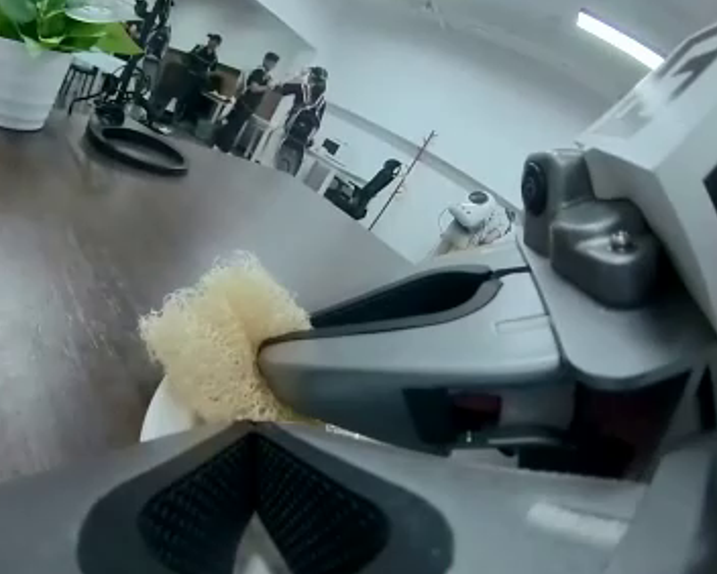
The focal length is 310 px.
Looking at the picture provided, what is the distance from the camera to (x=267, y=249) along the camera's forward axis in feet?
0.997

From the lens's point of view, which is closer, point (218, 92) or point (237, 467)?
point (237, 467)

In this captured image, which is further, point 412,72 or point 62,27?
point 412,72

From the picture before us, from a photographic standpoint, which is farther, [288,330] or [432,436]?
[288,330]

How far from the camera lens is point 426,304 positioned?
129 millimetres

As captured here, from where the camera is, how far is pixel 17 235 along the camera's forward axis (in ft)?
0.328

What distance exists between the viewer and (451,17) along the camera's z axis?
3.236 meters

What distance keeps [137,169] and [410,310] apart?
0.328 meters

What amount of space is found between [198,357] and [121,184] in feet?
0.787

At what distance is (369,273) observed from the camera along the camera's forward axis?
45.5 centimetres

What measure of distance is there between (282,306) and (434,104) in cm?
430.7

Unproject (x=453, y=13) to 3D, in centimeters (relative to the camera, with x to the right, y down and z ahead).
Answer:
(142.3, -325.4, 315.1)

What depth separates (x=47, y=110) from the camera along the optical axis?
193 mm

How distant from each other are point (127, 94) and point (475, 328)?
523 mm

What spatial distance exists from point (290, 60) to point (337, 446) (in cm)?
510.3

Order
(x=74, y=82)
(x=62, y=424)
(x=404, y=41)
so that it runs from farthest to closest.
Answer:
(x=404, y=41)
(x=74, y=82)
(x=62, y=424)

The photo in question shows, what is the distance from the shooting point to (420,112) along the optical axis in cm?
370.9

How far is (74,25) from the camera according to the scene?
0.152 m

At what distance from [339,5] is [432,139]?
2474mm

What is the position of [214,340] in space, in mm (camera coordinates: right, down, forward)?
(-50, 20, 100)

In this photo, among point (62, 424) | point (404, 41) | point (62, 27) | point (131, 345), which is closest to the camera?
point (62, 424)

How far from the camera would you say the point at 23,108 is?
0.158 metres

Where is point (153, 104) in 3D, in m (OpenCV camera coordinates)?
(-2.044, -1.999, 2.445)
